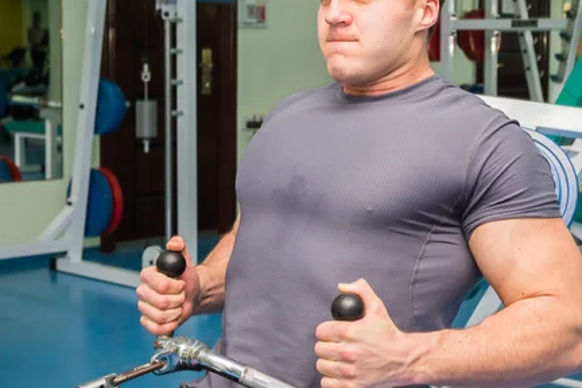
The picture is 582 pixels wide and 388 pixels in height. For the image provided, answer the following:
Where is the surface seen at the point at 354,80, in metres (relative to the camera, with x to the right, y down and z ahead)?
(0.09, -0.16, 1.55)

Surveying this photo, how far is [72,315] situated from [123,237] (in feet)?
5.48

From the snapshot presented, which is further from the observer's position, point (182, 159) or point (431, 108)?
point (182, 159)

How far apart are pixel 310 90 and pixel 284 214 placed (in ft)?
0.95

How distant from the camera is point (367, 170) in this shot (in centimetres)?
148

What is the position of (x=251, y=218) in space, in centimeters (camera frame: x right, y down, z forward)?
(-6, 4, 160)

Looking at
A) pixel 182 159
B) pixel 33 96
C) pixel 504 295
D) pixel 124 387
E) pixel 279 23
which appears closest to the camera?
pixel 504 295

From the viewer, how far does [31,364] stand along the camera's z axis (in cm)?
378

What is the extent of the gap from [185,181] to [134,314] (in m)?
0.63

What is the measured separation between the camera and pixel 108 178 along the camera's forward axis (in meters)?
5.26

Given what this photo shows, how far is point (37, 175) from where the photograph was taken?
18.7 ft

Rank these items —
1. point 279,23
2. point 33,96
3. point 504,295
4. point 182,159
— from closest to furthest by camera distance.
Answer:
point 504,295 < point 182,159 < point 33,96 < point 279,23

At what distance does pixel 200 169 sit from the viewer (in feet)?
21.3

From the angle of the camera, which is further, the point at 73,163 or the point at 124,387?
the point at 73,163

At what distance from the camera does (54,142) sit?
227 inches

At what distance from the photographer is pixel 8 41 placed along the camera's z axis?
17.9ft

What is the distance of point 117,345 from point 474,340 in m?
2.90

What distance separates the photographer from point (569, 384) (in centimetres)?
322

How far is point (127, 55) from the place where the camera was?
6.02m

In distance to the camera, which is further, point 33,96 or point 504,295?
point 33,96

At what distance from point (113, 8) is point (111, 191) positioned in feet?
4.00

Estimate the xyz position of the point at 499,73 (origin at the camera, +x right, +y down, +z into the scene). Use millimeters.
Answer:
(1279, -741, 6537)

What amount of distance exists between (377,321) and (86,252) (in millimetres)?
4901
